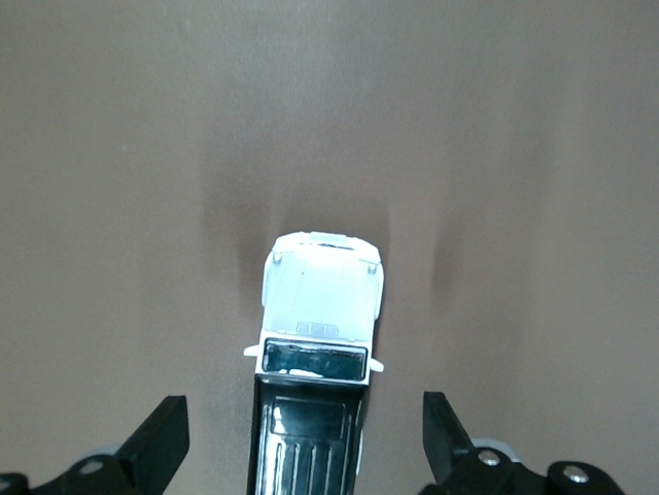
* **measured depth of the spot at pixel <9, 235>:** 19.2 cm
* **camera-to-spot at pixel <189, 248> distance:** 19.2 cm
* **Euclidean the spot at pixel <69, 136>–the spot at pixel <532, 92>:** 21.3 cm
